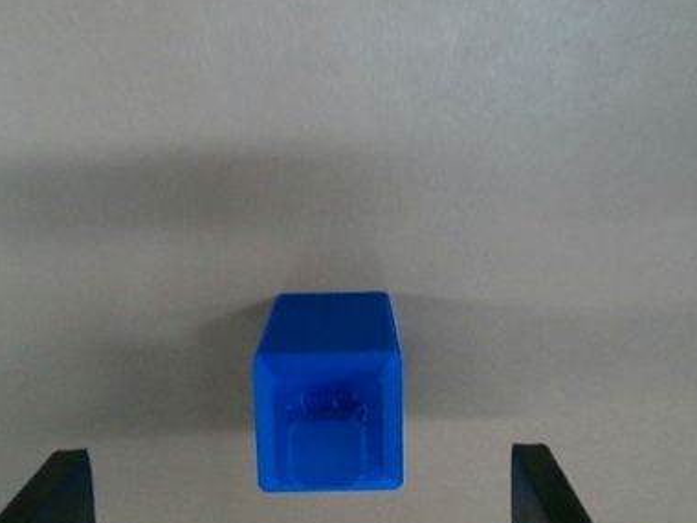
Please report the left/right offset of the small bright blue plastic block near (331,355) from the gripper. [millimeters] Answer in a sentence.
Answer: That's 3 millimeters right.
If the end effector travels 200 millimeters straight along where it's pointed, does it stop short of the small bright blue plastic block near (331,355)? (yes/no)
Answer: no
